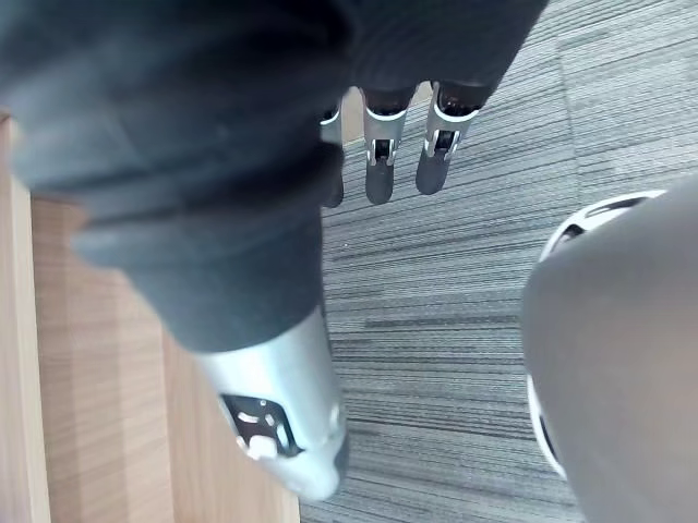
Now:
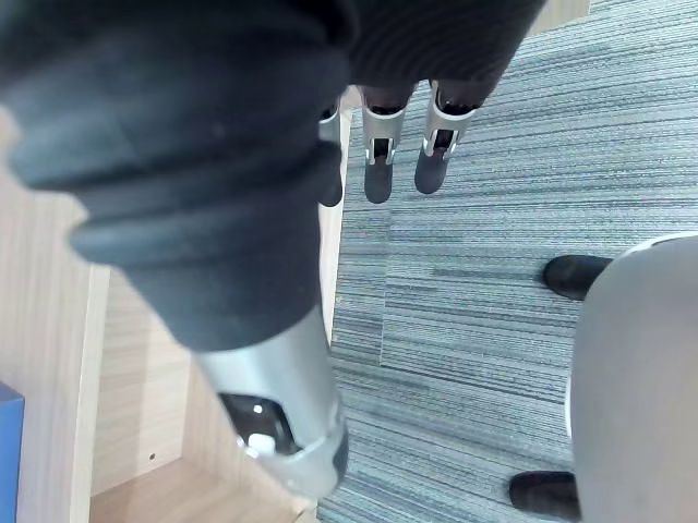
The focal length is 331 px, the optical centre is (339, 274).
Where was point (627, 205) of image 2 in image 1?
[511, 249]
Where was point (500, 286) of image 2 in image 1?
[422, 332]
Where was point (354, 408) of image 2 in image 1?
hidden
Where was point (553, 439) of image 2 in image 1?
[491, 469]
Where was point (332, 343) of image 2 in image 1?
hidden
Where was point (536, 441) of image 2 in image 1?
[475, 473]
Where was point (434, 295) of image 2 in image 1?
[369, 346]
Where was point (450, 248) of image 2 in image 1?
[376, 302]
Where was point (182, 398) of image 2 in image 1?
[165, 473]
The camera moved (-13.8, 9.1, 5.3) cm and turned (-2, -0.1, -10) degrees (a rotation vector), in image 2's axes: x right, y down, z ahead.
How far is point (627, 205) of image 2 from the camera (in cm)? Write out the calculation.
Same point in image 1: (511, 249)
Lens distortion: small
With the camera's turn undone = (511, 249) rotated by (2, 0.1, 10) degrees = (515, 268)
Parallax in x = 515 − 627 = -112 px
Pixels from centre = 515 − 339 = 176 px
Depth = (focal length × move right − pixels from centre × move ahead) / parallax = (331 × (-13.8) − 176 × 5.3) / (-112) = (-4567.8 − 932.8) / (-112) = -5500.6 / (-112) = 49.1 cm
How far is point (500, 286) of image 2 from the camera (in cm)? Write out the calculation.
Same point in image 1: (422, 332)
Lens distortion: small
With the camera's turn undone = (422, 332) rotated by (2, 0.1, 10) degrees = (412, 334)
Parallax in x = 412 − 500 = -88 px
Pixels from centre = 412 − 339 = 73 px
Depth = (focal length × move right − pixels from centre × move ahead) / parallax = (331 × (-13.8) − 73 × 5.3) / (-88) = (-4567.8 − 386.9) / (-88) = -4954.7 / (-88) = 56.3 cm
